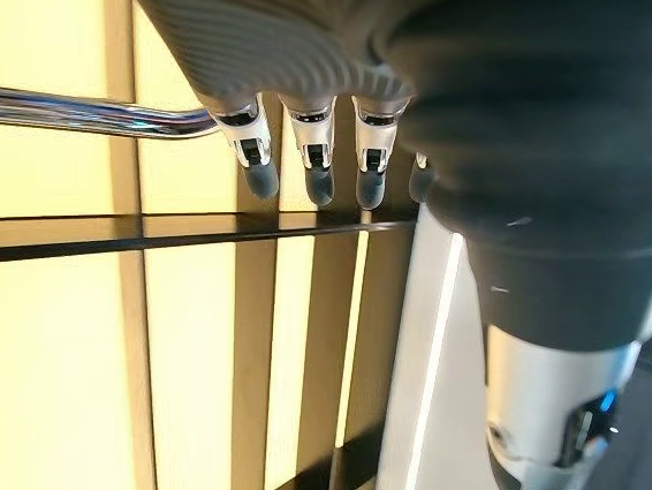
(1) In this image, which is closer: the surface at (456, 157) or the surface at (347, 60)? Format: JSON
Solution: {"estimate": "surface at (456, 157)"}
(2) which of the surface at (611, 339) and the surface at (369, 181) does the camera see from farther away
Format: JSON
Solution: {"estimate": "surface at (369, 181)"}
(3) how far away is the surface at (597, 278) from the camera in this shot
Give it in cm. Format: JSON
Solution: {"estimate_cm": 5.9}
